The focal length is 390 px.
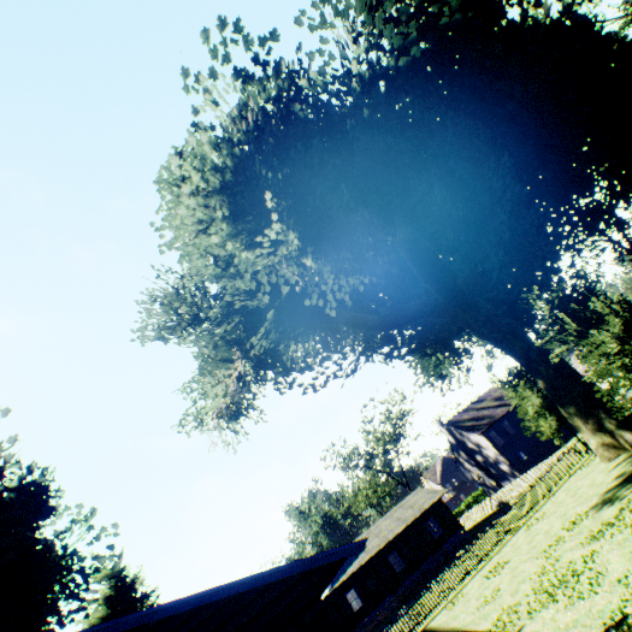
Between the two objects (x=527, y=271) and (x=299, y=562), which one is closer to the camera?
(x=299, y=562)

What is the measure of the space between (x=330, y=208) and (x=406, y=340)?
1454 centimetres

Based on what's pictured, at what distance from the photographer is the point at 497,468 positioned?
162ft

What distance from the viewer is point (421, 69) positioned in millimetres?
16959

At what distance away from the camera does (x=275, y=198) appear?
1563 cm

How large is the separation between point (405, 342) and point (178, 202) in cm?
2127

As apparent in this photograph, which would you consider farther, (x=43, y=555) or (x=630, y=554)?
(x=43, y=555)

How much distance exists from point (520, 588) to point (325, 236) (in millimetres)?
16824

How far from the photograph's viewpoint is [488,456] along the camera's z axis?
50031mm

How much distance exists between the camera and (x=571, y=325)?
1334cm

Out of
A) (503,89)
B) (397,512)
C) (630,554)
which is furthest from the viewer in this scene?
(397,512)

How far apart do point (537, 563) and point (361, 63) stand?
72.8 ft

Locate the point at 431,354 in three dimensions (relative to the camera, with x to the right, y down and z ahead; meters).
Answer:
(10.00, 3.26, 32.72)

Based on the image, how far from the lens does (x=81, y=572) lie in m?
23.7

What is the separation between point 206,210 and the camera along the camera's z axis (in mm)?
19077

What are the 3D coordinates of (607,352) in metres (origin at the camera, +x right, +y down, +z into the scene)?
(9.48, 1.15, 12.02)

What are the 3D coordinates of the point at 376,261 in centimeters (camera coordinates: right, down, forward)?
(486, -438, 3049)

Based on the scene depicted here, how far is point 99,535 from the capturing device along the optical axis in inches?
1002

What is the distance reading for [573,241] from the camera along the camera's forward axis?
34.2 m

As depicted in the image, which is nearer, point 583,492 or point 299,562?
point 299,562

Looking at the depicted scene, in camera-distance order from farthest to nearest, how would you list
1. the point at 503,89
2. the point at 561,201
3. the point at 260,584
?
1. the point at 561,201
2. the point at 503,89
3. the point at 260,584

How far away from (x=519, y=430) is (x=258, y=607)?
51.4 metres

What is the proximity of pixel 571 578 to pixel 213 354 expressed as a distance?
25542 millimetres
